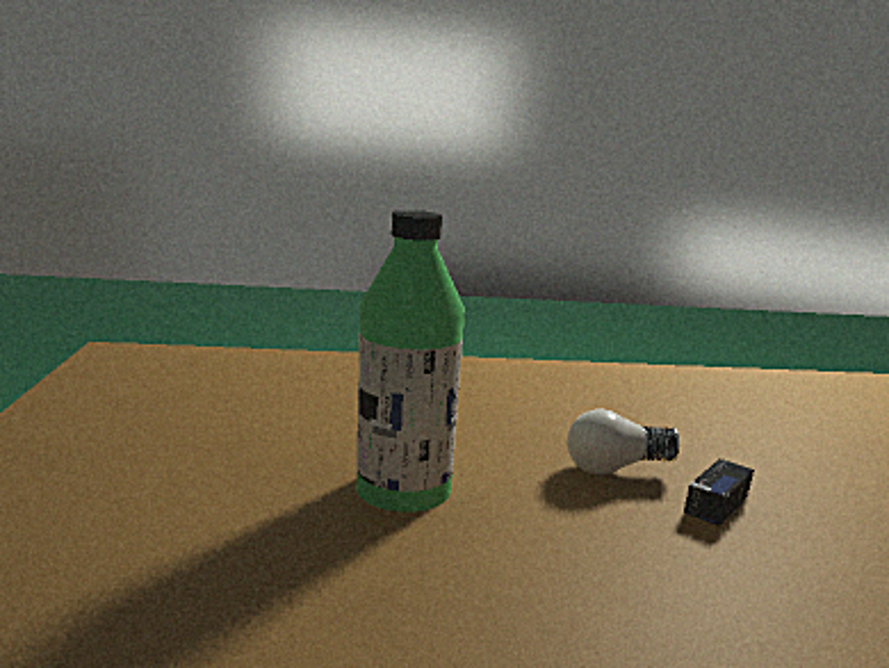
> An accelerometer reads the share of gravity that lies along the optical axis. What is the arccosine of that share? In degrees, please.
74°
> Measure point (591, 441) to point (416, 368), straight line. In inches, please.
6 inches
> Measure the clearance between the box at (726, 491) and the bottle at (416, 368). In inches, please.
6 inches
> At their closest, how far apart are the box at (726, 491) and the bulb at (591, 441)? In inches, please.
1 inch
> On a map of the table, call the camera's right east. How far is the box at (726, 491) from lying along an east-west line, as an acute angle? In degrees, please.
51°
